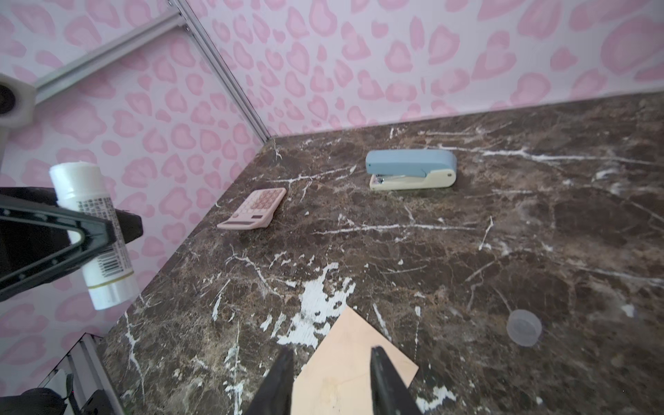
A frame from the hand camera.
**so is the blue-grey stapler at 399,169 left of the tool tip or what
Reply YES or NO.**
NO.

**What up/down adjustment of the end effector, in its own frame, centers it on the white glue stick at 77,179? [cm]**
Up 3.6 centimetres.

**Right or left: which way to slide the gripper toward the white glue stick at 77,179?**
Left.

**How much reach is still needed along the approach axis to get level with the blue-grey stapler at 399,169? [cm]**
32.5 centimetres.

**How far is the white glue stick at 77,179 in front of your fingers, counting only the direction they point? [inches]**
3.1 inches.

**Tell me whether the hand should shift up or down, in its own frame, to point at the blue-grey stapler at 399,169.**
Down.

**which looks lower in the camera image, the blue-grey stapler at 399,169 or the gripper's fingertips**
The gripper's fingertips.

